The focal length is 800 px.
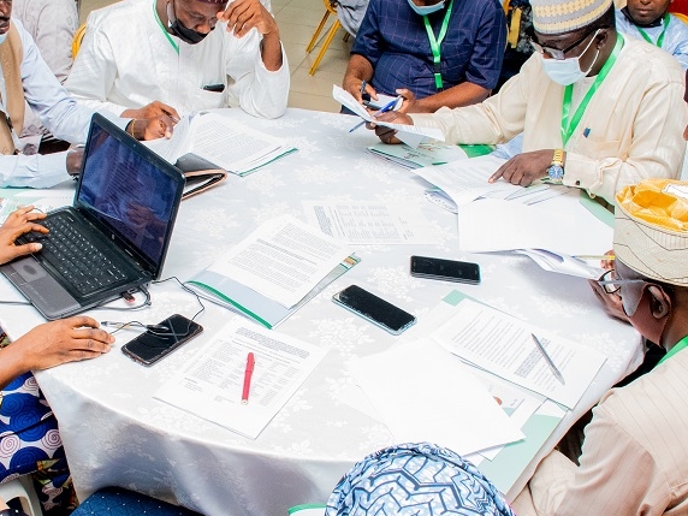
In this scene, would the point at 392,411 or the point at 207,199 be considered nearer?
the point at 392,411

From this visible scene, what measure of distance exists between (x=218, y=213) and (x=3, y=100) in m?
1.02

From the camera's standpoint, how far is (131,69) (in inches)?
120

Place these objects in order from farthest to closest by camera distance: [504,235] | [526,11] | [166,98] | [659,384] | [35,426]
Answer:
[526,11]
[166,98]
[504,235]
[35,426]
[659,384]

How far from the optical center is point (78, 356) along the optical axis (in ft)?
5.52

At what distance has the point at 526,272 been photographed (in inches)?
86.2

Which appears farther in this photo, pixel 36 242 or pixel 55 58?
pixel 55 58

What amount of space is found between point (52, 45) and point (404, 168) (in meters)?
1.75

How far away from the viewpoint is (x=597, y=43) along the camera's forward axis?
2.71 meters

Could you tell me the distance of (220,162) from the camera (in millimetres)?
2552

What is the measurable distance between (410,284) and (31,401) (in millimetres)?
998

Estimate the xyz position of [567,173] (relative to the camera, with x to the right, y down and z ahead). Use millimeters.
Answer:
(682, -260, 2570)

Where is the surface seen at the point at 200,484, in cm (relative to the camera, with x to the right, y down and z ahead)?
(-30, 47, 163)

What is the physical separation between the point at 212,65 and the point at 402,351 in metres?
1.80

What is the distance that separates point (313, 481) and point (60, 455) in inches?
27.1

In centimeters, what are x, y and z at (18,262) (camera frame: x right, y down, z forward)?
(-83, 1, 197)

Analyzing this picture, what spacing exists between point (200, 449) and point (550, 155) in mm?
1545

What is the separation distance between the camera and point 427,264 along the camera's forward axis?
212 cm

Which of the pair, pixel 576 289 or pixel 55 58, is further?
pixel 55 58

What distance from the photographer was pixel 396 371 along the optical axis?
1.76 meters

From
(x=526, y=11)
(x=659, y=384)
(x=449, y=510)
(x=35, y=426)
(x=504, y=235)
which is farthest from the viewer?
(x=526, y=11)

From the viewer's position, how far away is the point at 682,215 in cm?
168

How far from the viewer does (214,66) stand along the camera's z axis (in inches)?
125
